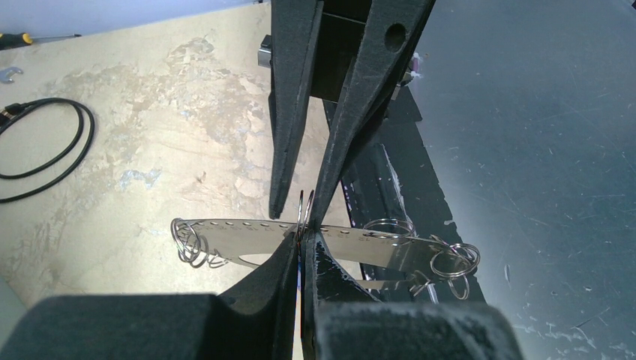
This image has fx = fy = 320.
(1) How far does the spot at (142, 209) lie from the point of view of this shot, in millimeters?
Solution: approximately 405 mm
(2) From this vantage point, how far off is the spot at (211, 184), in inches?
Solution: approximately 16.4 in
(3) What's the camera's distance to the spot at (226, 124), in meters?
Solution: approximately 0.462 m
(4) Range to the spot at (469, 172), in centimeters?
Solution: approximately 38.5 cm
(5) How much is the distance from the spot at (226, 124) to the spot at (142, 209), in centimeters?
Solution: approximately 15.8 cm
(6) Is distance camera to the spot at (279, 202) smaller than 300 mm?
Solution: yep
